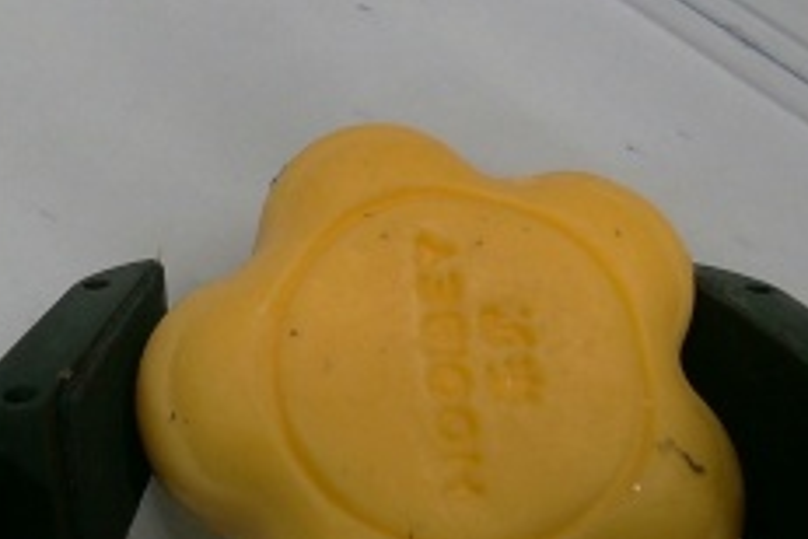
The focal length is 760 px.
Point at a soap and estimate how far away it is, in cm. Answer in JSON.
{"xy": [442, 404], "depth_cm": 6.3}
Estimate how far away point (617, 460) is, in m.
0.062
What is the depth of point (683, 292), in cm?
7.3
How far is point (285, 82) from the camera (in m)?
0.130
